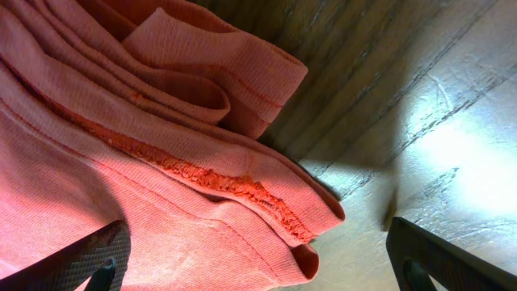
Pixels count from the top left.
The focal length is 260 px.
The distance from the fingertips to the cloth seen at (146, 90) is 6cm.
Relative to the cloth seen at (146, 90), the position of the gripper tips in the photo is lower.
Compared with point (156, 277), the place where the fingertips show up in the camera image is higher.
